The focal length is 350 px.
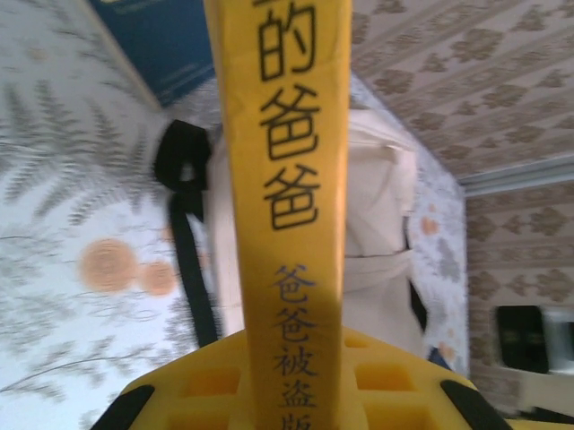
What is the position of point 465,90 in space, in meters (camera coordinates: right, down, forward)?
(0.308, -0.220, 0.610)

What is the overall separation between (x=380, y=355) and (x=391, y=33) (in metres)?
0.557

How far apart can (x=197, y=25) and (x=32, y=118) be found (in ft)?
0.584

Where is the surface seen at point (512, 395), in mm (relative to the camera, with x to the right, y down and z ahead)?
(452, 366, 701)

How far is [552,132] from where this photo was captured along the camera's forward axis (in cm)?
68.4

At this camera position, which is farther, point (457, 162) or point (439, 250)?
point (457, 162)

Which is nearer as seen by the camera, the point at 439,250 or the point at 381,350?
the point at 381,350

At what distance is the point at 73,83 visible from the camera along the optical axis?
26.1 centimetres

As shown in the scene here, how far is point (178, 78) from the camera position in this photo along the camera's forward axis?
317 millimetres

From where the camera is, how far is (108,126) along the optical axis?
0.904ft

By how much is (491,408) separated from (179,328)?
0.278 m

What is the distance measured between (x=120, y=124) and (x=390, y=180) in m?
0.321

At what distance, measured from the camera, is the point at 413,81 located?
23.82 inches

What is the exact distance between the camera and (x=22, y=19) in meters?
0.244

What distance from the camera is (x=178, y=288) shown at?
29.9cm

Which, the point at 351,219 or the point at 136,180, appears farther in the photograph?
the point at 351,219

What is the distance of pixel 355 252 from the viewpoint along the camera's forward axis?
417 millimetres

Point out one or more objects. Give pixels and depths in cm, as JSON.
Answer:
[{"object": "bag", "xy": [377, 215], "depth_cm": 43.3}]
